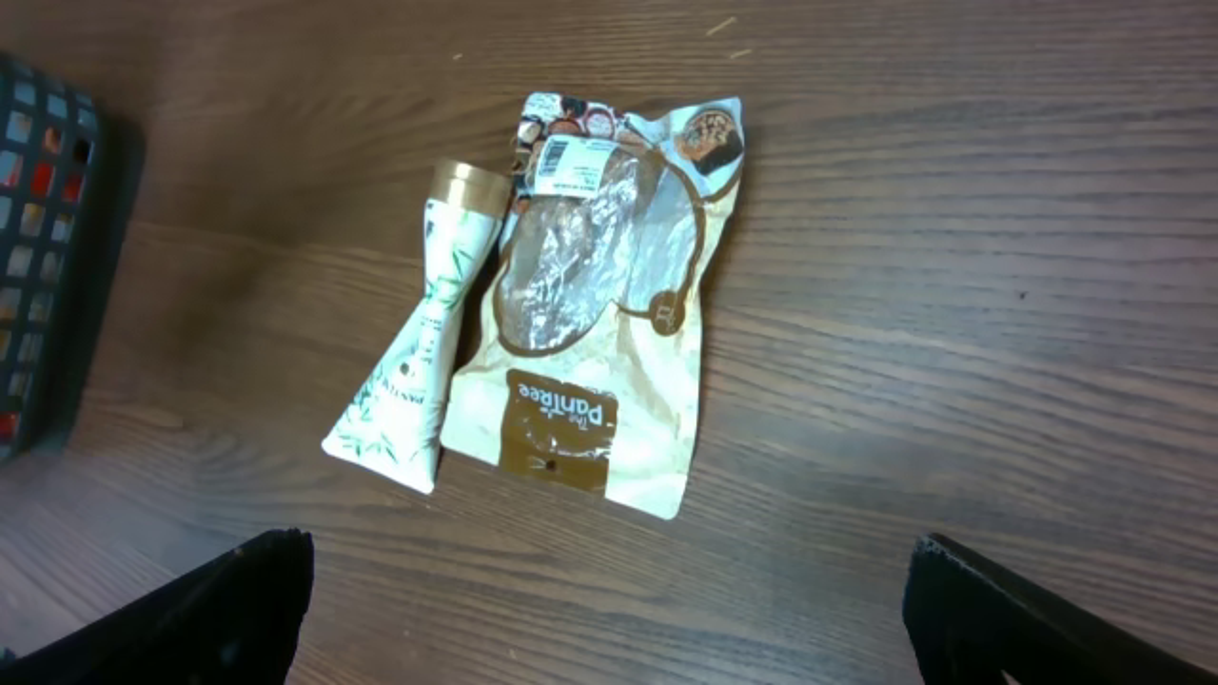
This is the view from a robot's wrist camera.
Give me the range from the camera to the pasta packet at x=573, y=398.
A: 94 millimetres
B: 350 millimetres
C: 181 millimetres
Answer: B
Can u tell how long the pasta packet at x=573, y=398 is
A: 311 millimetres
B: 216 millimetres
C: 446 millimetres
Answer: B
